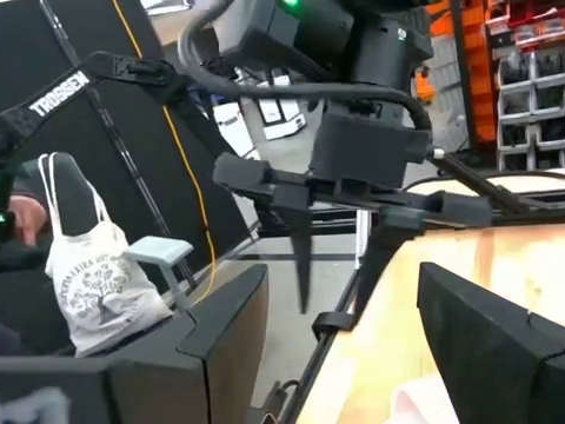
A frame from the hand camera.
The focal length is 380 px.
Depth comparison between pixel <492, 204> and pixel <525, 302>: which is farther?
a) pixel <525, 302>
b) pixel <492, 204>
b)
Depth-wise, which is further back, the tote bag located at <92, 277> or pixel <452, 32>?
a) the tote bag located at <92, 277>
b) pixel <452, 32>
b)
Find the real distance, not the image one, between the tote bag located at <92, 277> and pixel <492, 204>.
a) 1.06 m
b) 1.99 m
a)
